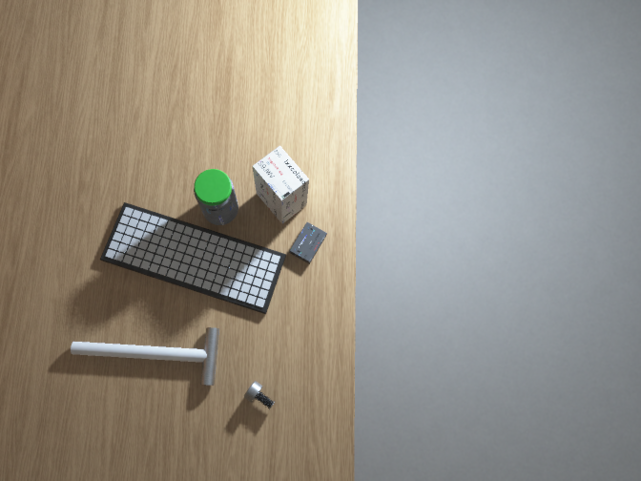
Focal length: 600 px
Input: What's the distance to the jar at (216, 197) from the camera position?
A) 55.1cm
B) 27.0cm
C) 112.4cm
Output: C)
Input: Estimate depth: the hammer at (159, 353).
A) 116.0cm
B) 42.5cm
C) 191.7cm
D) 70.2cm
Output: A)
Input: Could you figure out which of pixel (139, 240) and pixel (358, 354) is farther away?
A) pixel (139, 240)
B) pixel (358, 354)
Output: B)
Input: Which of the two, pixel (395, 266) or the box at (308, 242), is further from the camera?
A) pixel (395, 266)
B) the box at (308, 242)
Output: A)
Input: pixel (291, 204) further than 82cm from cam
A) Yes
B) No
Output: A)
